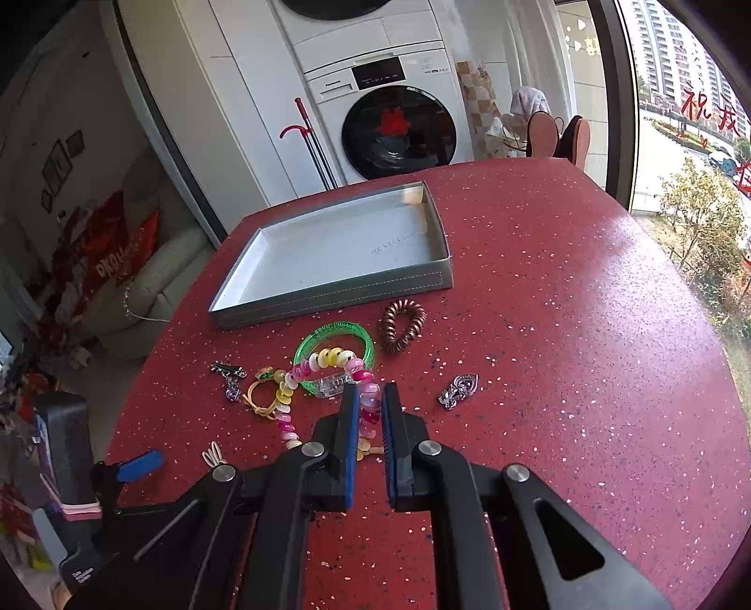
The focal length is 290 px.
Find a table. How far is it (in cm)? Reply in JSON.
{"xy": [563, 329], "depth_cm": 20.8}
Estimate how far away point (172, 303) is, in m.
0.987
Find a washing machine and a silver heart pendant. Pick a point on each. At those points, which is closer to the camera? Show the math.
Washing machine: at (389, 118), depth ≈ 100.1 cm
Silver heart pendant: at (459, 390), depth ≈ 20.2 cm
Depths: 20.2 < 100.1
Closer: silver heart pendant
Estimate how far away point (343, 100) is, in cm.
95.2
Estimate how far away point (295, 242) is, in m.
0.447
